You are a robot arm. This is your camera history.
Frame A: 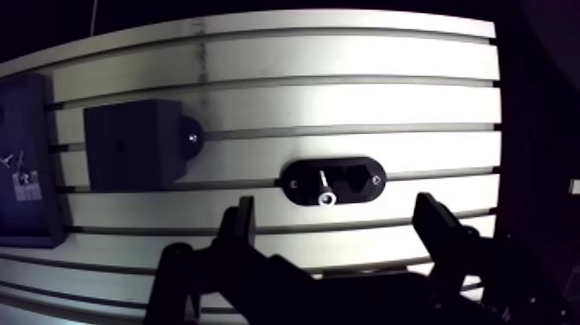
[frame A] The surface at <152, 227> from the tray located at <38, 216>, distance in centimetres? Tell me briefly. 16.5 cm
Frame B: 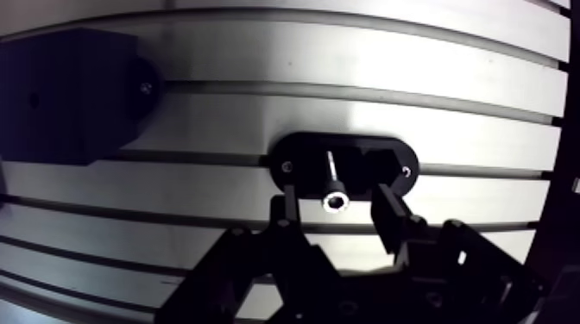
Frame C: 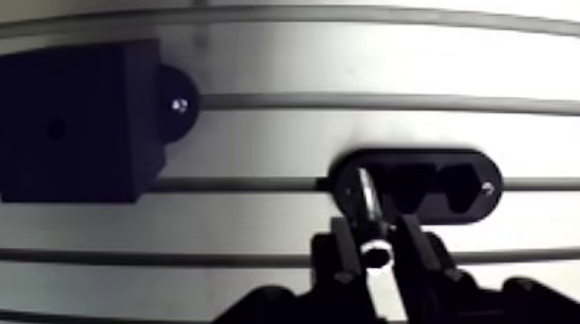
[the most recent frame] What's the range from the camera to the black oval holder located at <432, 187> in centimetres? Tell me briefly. Approximately 29.2 cm.
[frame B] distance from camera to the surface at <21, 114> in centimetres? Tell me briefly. Somewhere near 15.0 cm.
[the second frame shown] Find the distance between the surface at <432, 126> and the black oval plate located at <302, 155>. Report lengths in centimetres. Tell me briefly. roughly 9.8 cm
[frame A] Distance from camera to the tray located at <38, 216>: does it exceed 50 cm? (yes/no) no
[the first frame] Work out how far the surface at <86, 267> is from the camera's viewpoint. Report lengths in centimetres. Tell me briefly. About 35.7 cm.
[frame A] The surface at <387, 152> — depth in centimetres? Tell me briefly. It's roughly 32.6 cm from the lens.
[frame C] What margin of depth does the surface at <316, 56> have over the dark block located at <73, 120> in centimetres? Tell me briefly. Around 6.2 cm deeper.
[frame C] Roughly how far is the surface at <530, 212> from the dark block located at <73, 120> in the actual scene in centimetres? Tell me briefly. I'd say 27.6 cm.
